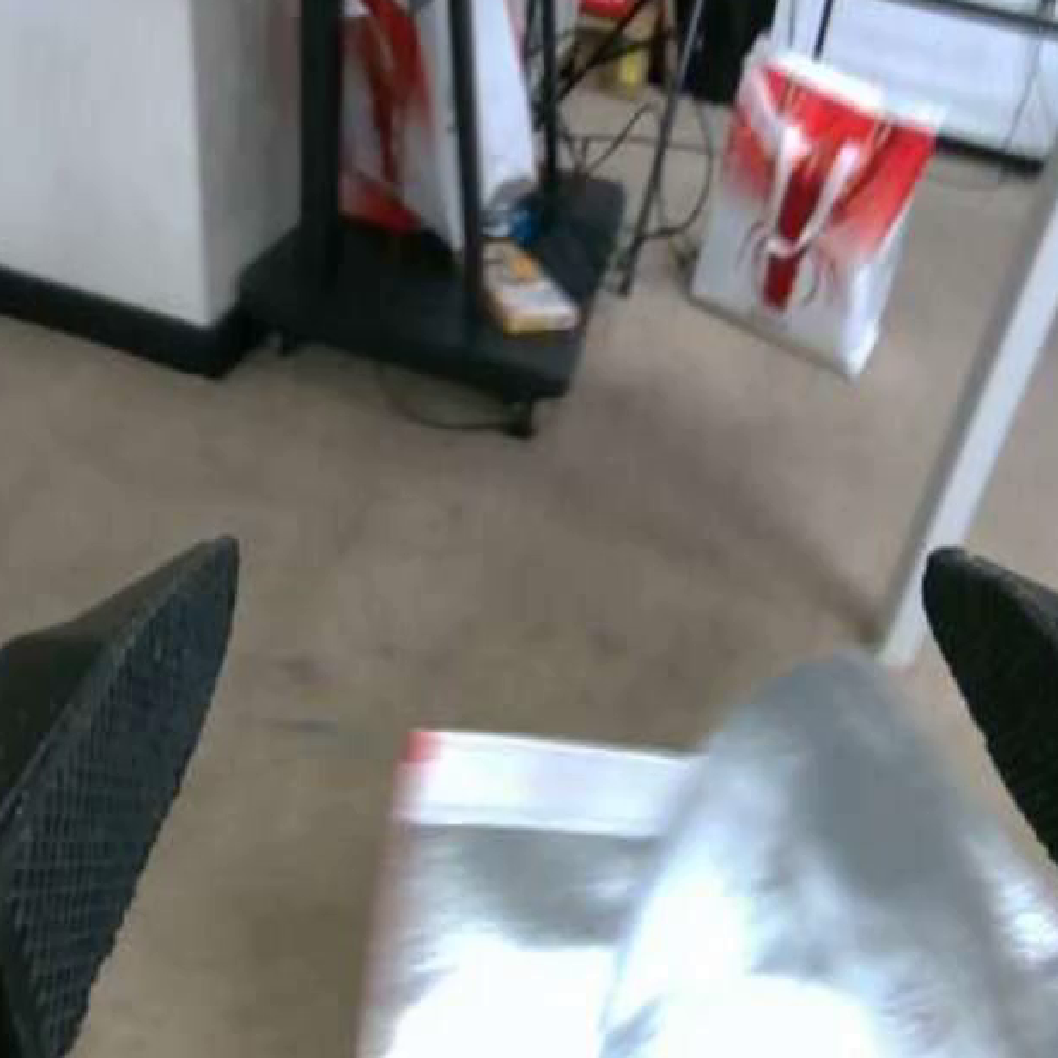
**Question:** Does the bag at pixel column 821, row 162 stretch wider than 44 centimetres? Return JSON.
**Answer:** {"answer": false}

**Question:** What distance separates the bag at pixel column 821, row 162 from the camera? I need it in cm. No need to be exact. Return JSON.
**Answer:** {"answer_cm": 120}

